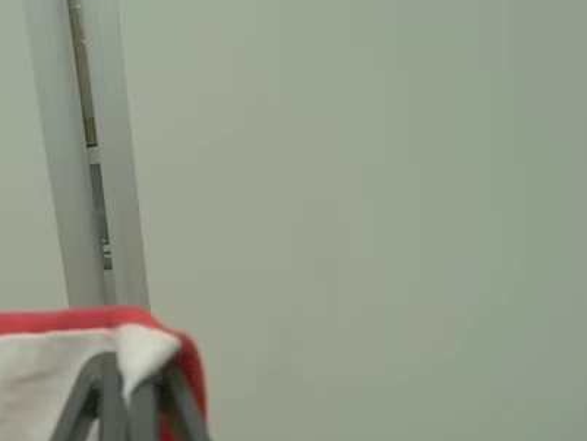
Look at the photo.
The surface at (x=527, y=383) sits 69.3 centimeters from the camera.
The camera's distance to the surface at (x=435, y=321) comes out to 68.5 centimeters.
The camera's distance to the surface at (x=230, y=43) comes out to 65.7 centimeters.
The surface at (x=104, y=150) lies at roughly 66.5 centimeters from the camera.
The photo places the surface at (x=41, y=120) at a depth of 66.6 centimeters.
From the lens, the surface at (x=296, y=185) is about 67.0 centimeters away.
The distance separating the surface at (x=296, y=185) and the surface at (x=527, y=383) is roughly 26.7 centimeters.
